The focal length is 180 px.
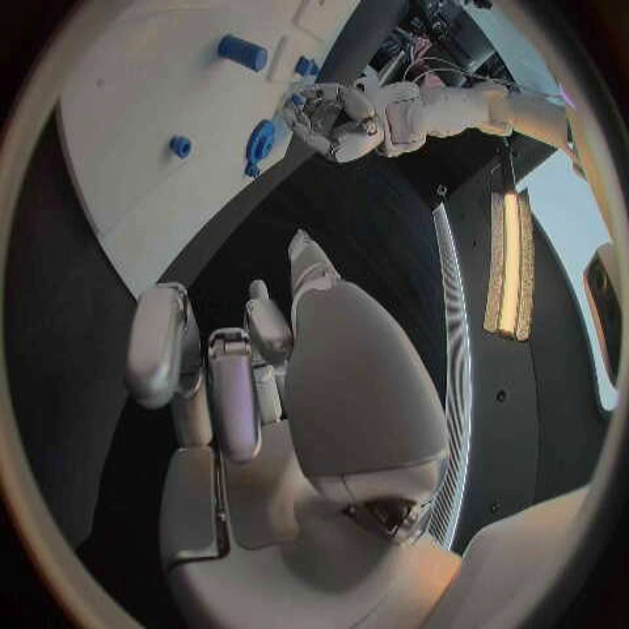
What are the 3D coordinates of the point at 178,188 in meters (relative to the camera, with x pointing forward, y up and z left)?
(0.137, 0.107, 0.138)

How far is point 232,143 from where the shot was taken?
17.3cm

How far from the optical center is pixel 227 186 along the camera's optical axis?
23.3cm

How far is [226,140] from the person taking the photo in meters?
0.159

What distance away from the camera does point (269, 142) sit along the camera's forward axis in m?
0.230

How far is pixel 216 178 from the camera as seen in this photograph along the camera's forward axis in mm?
194

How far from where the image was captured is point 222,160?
17.8 centimetres

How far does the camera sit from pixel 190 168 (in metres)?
0.136

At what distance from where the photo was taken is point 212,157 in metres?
0.159

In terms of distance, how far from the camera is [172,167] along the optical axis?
112mm
